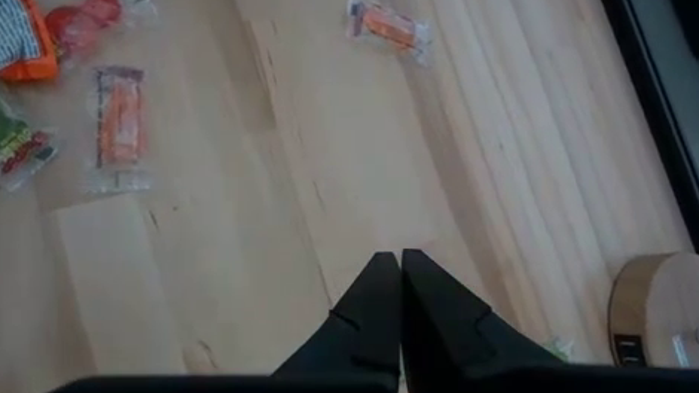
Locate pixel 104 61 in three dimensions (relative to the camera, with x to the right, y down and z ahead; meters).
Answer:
(-0.140, -0.077, 0.272)

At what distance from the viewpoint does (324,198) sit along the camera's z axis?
0.318 m

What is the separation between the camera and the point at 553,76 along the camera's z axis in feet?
1.447

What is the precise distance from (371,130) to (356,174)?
3.6cm

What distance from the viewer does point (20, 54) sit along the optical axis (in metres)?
0.240

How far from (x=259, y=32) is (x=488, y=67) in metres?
0.197

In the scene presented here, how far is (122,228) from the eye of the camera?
26.1 cm

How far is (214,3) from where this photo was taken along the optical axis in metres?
0.309

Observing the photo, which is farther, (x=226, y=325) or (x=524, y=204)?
(x=524, y=204)

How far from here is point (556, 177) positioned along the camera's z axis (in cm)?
41.7

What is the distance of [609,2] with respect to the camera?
49.1 cm

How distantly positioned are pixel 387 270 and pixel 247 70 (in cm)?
24.8

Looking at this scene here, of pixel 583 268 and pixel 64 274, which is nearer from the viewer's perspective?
pixel 64 274

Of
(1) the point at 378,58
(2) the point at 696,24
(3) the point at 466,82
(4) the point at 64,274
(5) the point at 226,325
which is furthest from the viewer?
(2) the point at 696,24

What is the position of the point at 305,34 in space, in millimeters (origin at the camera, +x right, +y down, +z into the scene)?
(-31, -112, 334)

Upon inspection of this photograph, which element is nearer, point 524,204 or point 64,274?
point 64,274

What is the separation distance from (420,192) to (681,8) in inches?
95.89

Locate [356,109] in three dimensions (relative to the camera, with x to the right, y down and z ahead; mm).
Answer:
(5, -61, 341)

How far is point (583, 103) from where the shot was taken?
0.451 m

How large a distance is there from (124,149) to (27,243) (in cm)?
6.7

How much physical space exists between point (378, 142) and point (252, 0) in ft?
0.423

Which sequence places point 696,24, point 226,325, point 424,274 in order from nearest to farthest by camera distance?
point 424,274 → point 226,325 → point 696,24

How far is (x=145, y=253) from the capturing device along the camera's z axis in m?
0.264
